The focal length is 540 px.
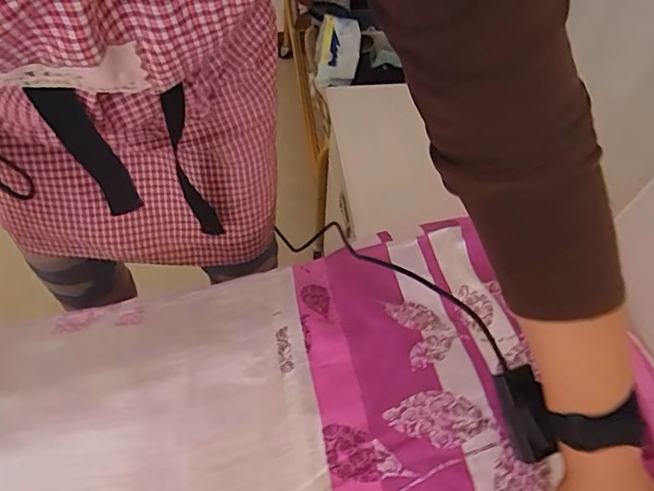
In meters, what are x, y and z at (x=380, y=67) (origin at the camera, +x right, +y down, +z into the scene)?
(0.111, -0.369, 1.130)

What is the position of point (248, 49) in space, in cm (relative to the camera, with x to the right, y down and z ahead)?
(-8.2, -20.5, 57.1)

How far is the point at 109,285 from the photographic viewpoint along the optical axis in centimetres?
79.4

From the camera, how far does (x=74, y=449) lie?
466 millimetres

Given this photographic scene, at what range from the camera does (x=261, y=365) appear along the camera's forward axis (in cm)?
51.9

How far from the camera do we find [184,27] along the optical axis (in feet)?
1.020

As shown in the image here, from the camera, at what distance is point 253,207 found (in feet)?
2.239

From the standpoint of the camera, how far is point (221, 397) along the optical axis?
1.618 feet

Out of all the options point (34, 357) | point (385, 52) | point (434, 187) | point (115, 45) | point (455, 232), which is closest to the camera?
point (115, 45)

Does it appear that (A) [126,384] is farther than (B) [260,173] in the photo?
No

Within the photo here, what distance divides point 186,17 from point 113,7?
0.126ft

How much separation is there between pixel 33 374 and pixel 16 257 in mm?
668

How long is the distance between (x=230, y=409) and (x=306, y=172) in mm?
799

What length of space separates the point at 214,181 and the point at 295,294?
175 mm

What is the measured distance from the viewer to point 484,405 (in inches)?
19.10

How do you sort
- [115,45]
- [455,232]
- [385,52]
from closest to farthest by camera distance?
[115,45] < [455,232] < [385,52]

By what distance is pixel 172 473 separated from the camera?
45.2 centimetres

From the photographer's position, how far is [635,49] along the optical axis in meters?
0.650

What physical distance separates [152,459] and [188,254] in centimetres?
31.2

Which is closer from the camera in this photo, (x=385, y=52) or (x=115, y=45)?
(x=115, y=45)

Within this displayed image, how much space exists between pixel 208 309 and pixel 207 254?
6.21 inches

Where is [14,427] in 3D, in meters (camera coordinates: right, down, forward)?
(-0.273, 0.159, 0.479)

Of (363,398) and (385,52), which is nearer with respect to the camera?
(363,398)
